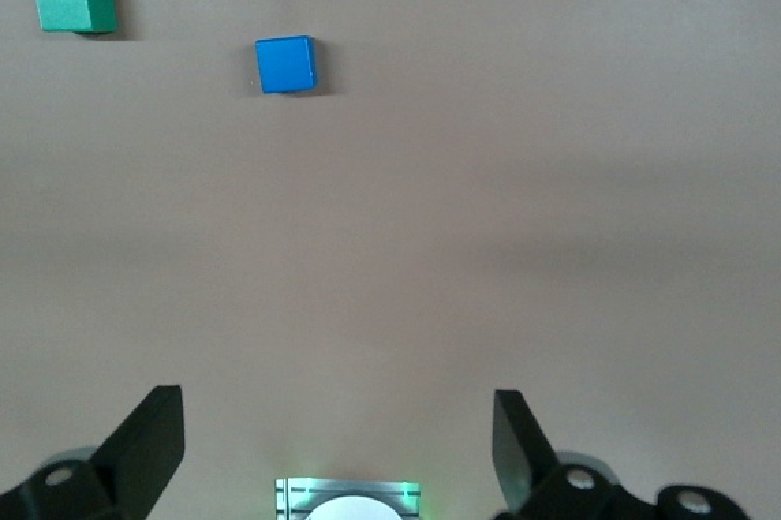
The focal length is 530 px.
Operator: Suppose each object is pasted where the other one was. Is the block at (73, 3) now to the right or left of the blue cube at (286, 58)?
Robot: right
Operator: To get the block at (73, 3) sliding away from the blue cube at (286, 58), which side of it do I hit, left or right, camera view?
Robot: right
